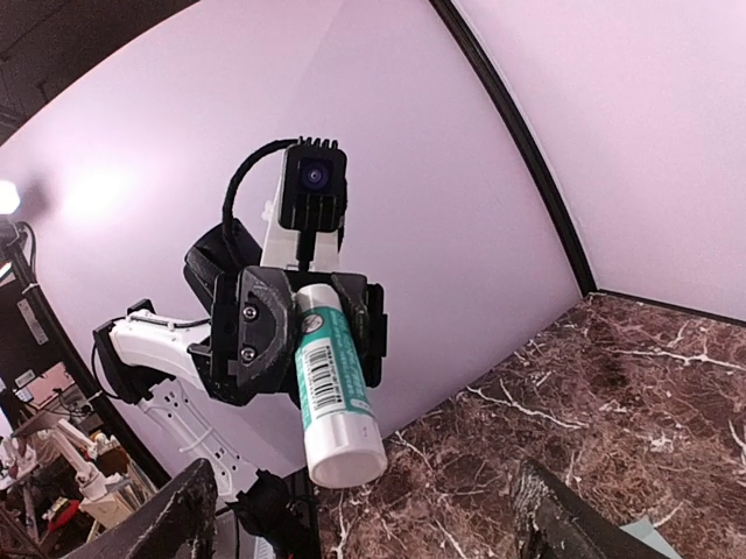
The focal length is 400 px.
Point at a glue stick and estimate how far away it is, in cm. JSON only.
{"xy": [345, 457], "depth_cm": 10.4}
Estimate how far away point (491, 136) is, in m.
0.751
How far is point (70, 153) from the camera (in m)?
0.603
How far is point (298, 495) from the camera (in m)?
0.670
